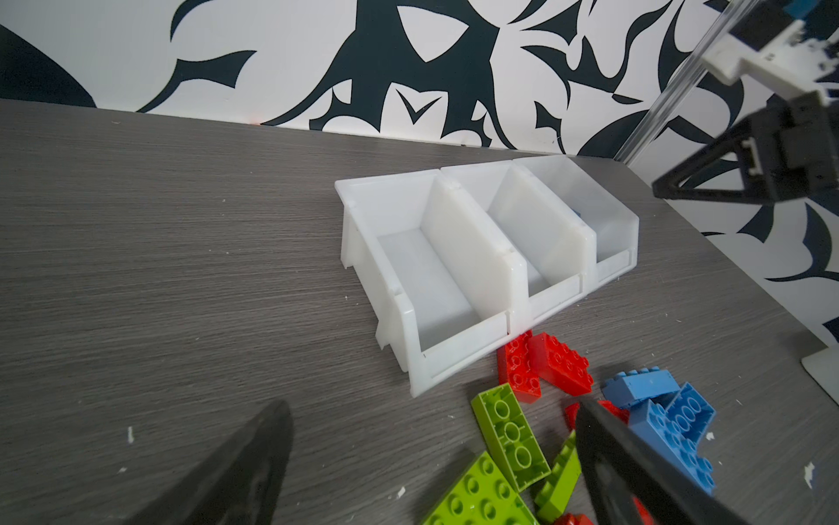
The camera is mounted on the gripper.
Prompt: Is it left or right that the blue lego brick at x=633, y=385 needs to move in order to be horizontally centred in the image?
Response: left

Prompt: Can you confirm whether the long red lego at x=560, y=367 is to the right of the gripper?
Response: yes

